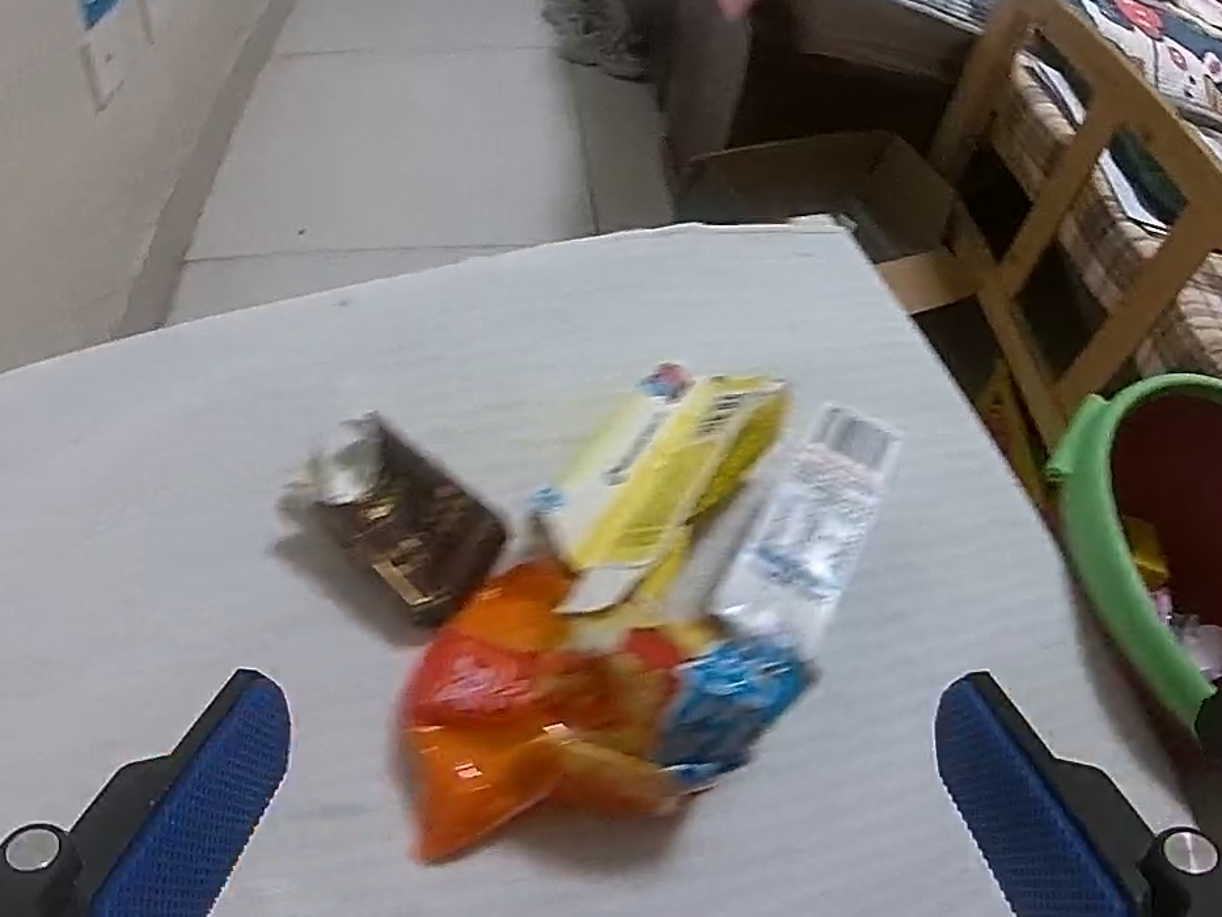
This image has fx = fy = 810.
The vertical direction in the picture that takes the white-blue wrapper at (x=811, y=535) to the orange snack bag at (x=510, y=744) is down.
To reach the brown wrapper at (x=392, y=522), the yellow carton at (x=667, y=482) would have to move horizontally in the image, toward the left.
The white-blue wrapper at (x=811, y=535) sits, compared with the brown wrapper at (x=392, y=522), to the right in the photo.
Horizontally in the image, the orange snack bag at (x=510, y=744) is, relative to the white-blue wrapper at (x=811, y=535), to the left.
Vertical direction in the photo, the brown wrapper at (x=392, y=522) to the orange snack bag at (x=510, y=744): down.
Sliding the orange snack bag at (x=510, y=744) over to the yellow carton at (x=667, y=482) would move it in the image in this vertical direction: up.
